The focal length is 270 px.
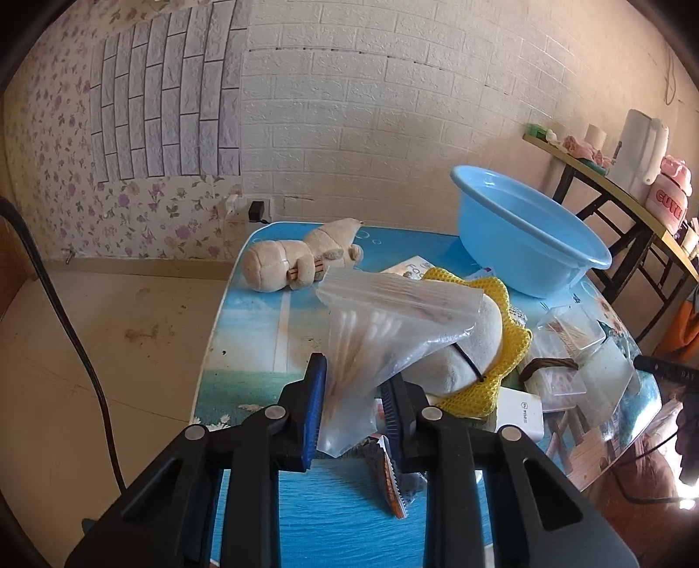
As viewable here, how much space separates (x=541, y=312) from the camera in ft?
0.87

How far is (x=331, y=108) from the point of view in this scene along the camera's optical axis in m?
0.61

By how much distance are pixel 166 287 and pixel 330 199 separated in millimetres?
765

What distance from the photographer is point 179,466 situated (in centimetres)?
4.8

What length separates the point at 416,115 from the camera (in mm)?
627

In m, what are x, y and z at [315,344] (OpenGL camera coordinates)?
(-0.027, -0.039, -0.200)

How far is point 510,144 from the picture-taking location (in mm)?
665

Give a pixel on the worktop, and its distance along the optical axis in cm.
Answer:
(262, 323), 20.7 cm

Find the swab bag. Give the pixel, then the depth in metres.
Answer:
(385, 337), 0.107 metres

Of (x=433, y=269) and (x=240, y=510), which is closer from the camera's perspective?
(x=240, y=510)

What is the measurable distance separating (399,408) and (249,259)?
0.17 metres

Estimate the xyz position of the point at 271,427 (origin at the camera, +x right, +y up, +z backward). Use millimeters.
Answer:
(-22, -38, -67)

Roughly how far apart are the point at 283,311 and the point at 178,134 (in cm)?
79.1

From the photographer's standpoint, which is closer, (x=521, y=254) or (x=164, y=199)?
(x=521, y=254)

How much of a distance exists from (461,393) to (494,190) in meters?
0.37

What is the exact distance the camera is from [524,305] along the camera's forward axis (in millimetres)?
268

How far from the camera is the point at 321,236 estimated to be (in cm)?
23.1

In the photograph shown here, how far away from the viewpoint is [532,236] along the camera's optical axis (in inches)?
8.10

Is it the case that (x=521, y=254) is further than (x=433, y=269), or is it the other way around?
(x=521, y=254)
